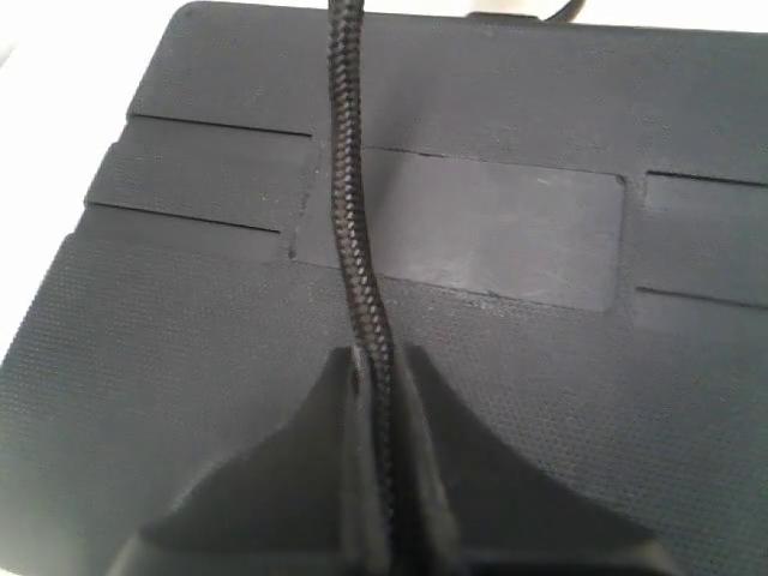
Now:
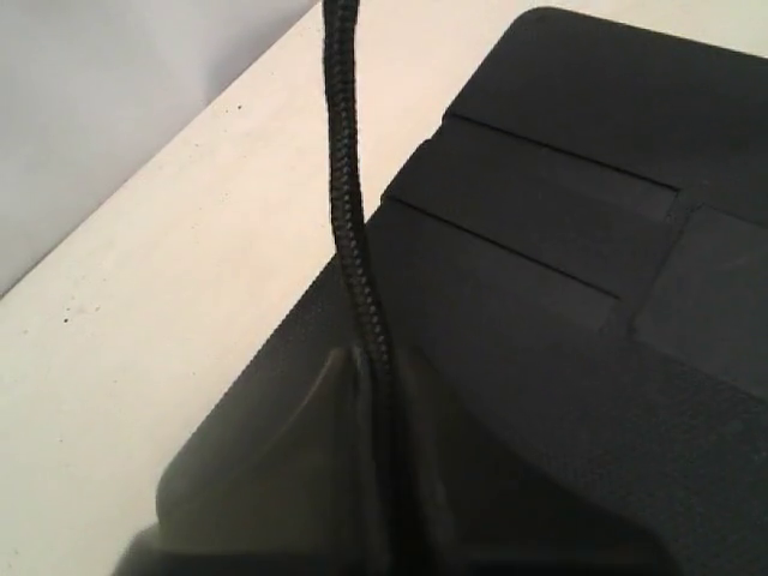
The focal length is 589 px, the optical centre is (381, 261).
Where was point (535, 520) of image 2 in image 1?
on the gripper
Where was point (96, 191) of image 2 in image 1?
out of view
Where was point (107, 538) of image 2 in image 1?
out of view
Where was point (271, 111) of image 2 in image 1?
out of view
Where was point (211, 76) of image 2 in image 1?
out of view
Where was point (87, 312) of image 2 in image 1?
out of view
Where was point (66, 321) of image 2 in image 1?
out of view
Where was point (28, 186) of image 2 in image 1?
out of view
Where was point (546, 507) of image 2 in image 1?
on the gripper
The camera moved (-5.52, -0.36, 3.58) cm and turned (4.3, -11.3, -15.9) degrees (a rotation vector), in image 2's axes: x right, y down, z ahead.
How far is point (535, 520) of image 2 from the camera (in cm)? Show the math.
Same point in image 1: it moves with the camera, so can't triangulate
Depth ≈ 5.8 cm
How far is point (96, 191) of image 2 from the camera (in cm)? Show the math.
Same point in image 1: out of view, so can't triangulate
Depth ≈ 30.3 cm
